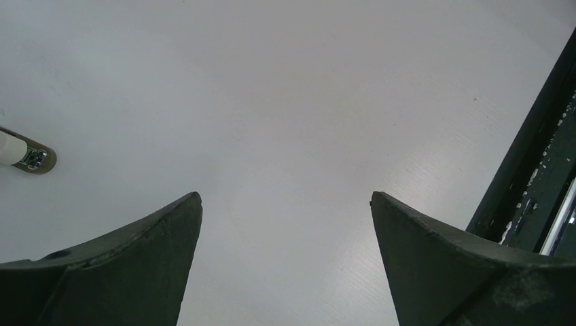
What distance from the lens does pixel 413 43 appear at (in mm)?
364

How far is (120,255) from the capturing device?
7.8 centimetres

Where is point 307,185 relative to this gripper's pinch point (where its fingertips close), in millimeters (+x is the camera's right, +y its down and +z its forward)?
(20, 3, 159)

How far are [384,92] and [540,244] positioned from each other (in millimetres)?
253

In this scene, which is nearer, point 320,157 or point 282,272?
point 282,272

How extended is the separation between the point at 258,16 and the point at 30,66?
0.237 m

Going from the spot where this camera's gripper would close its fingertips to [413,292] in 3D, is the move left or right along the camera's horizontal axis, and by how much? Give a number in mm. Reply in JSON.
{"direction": "right", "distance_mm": 45}

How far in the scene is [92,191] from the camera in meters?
0.274

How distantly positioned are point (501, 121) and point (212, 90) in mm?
352

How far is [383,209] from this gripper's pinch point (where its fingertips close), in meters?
0.047

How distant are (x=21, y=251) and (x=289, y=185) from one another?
0.247 m

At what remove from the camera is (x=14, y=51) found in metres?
0.287

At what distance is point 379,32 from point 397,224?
0.314 metres

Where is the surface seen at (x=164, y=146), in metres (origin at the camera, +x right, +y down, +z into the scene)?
(-0.127, -0.019, 0.293)

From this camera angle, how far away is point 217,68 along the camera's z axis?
317mm

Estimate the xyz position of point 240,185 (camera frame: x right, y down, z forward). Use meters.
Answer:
(-0.050, 0.020, 0.298)

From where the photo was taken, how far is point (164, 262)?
10.5cm

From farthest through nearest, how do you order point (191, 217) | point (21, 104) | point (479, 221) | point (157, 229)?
1. point (479, 221)
2. point (21, 104)
3. point (191, 217)
4. point (157, 229)

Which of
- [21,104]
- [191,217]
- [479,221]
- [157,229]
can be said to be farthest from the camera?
[479,221]

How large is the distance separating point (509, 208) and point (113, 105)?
1.485ft

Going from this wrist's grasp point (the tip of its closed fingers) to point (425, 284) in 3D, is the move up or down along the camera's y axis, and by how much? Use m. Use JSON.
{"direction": "down", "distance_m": 0.020}

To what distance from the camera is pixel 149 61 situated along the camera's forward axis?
1.006 feet

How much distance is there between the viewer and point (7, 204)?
261 mm

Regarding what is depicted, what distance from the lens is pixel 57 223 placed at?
264 mm

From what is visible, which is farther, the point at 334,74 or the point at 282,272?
the point at 334,74

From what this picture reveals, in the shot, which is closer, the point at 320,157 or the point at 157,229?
the point at 157,229

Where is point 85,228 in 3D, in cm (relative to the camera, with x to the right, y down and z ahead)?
(-18.8, 5.8, 26.7)
